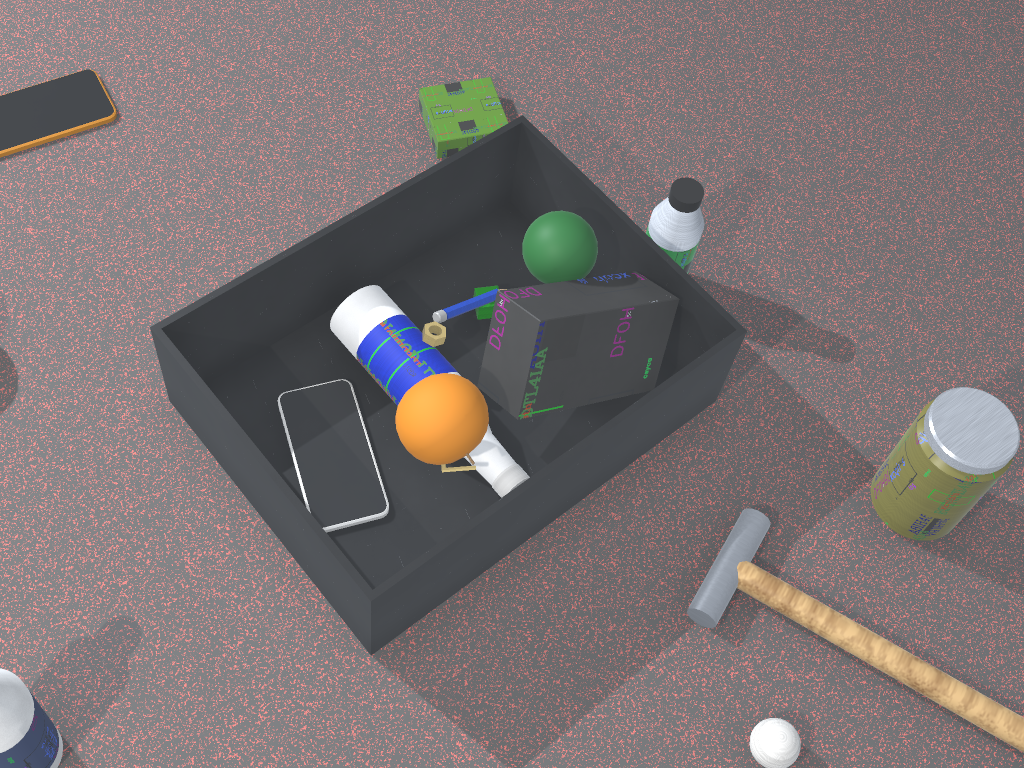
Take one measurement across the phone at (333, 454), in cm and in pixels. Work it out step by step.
Actual size ~ 6.8 cm
Edge pixels: (295, 465), (370, 444)
Size in the image = sqrt((370 - 295)**2 + (465 - 444)**2) = 78 px
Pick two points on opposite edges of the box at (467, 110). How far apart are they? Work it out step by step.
Actual size ~ 8.3 cm
Edge pixels: (426, 125), (499, 99)
Size in the image = sqrt((499 - 426)**2 + (125 - 99)**2) = 77 px
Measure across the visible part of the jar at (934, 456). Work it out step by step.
Actual size ~ 7.9 cm
Edge pixels: (905, 434), (984, 493)
Size in the image = sqrt((984 - 905)**2 + (493 - 434)**2) = 99 px
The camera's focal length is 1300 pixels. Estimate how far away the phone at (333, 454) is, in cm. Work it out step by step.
Distance = focal length * actual size / size in the image = 1300 * 6.8 / 78 = 113.3 cm
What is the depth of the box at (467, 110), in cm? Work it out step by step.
Distance = focal length * actual size / size in the image = 1300 * 8.3 / 77 = 140.1 cm
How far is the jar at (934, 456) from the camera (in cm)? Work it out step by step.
Distance = focal length * actual size / size in the image = 1300 * 7.9 / 99 = 103.7 cm
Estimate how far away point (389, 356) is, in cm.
113.8
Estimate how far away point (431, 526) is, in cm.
111.8
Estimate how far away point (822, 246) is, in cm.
132.1
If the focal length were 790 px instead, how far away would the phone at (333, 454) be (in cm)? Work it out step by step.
Distance = focal length * actual size / size in the image = 790 * 6.8 / 78 = 68.9 cm
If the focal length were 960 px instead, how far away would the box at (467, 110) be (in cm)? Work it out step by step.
Distance = focal length * actual size / size in the image = 960 * 8.3 / 77 = 103.5 cm
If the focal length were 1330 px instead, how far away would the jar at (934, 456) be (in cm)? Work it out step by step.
Distance = focal length * actual size / size in the image = 1330 * 7.9 / 99 = 106.1 cm
